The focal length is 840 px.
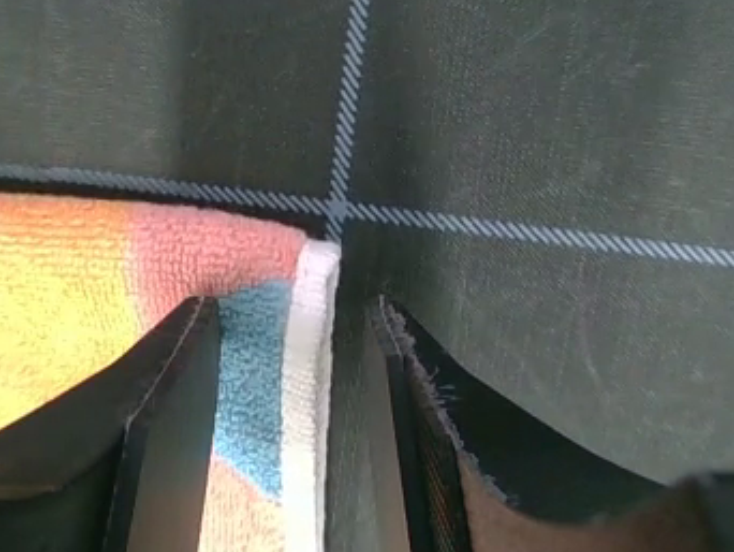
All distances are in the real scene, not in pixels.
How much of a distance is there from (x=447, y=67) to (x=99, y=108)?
0.063 metres

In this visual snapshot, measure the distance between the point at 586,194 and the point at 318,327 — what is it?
0.172ft

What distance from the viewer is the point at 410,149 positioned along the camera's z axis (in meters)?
0.148

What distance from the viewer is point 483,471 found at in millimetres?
78

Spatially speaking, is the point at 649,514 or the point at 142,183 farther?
the point at 142,183

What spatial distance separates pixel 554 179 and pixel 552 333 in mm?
29

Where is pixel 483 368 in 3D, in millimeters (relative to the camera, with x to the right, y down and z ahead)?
(22, 17, 161)

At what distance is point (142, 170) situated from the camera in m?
0.152

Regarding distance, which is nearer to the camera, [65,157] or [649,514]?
[649,514]

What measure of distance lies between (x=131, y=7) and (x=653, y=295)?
4.16 inches

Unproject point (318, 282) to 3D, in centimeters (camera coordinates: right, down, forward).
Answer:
(-0.9, 0.1, 14.9)

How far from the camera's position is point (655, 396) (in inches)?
6.32

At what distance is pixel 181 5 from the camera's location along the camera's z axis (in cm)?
14.2

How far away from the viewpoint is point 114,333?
0.508ft

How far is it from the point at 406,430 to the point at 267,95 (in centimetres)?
7.0

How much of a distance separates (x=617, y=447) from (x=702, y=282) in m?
0.035

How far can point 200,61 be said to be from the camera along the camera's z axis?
0.145 m

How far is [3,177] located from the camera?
154mm

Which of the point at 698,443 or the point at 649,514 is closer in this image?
the point at 649,514

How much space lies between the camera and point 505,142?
14.7cm

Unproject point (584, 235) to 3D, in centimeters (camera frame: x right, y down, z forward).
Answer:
(3.8, -0.7, 15.1)
